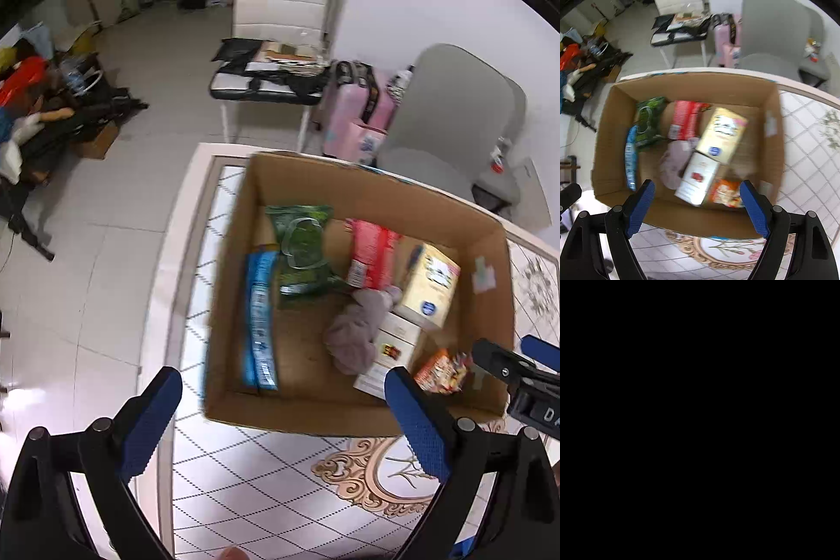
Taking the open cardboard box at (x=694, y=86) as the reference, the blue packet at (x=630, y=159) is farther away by 4 cm.
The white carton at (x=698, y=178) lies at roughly 26 cm from the camera.
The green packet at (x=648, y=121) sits 26 cm from the camera.
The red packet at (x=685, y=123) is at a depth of 27 cm.
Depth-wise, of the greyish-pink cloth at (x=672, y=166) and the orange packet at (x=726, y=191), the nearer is the orange packet.
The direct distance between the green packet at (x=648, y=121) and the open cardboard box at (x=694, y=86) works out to 12 cm.
